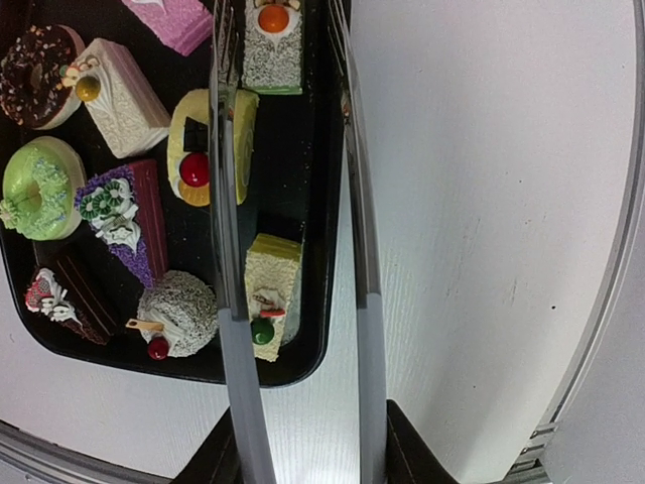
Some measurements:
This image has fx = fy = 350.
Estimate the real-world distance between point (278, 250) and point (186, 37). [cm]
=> 12.3 cm
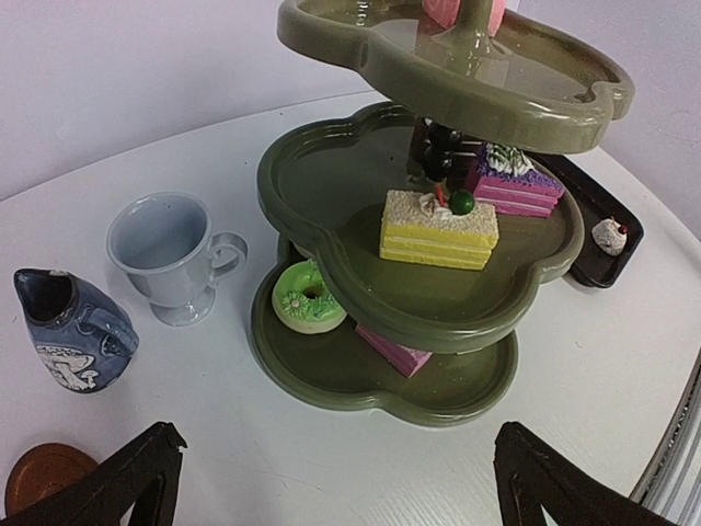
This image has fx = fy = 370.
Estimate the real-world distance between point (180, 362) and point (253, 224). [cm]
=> 17.4 cm
